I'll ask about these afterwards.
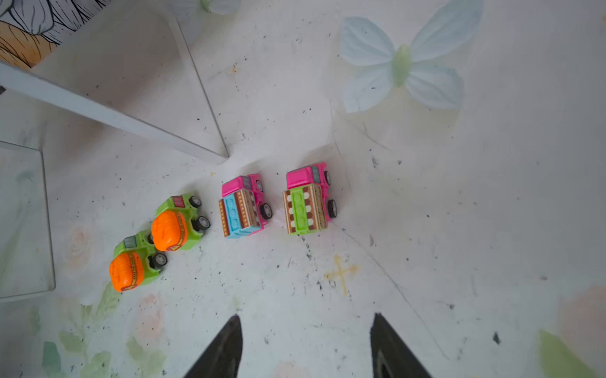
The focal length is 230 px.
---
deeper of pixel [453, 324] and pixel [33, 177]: pixel [33, 177]
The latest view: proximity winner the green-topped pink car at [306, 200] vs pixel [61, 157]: green-topped pink car at [306, 200]
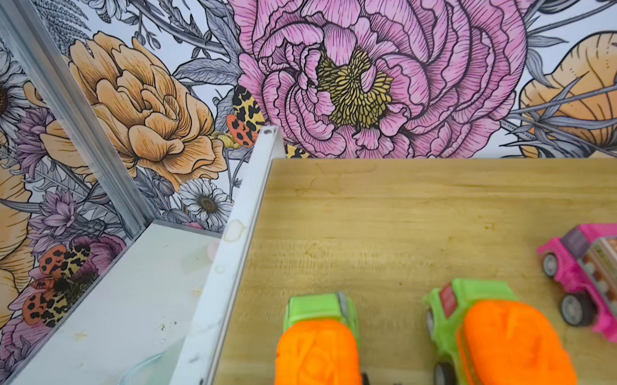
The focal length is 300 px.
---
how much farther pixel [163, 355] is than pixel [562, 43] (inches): 5.9
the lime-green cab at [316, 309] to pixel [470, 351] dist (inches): 2.0
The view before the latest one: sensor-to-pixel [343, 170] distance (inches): 7.2
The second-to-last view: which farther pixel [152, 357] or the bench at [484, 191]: pixel [152, 357]
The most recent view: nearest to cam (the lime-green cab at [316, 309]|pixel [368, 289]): lime-green cab at [316, 309]
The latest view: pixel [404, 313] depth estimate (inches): 5.0
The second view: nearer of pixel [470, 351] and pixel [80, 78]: pixel [470, 351]
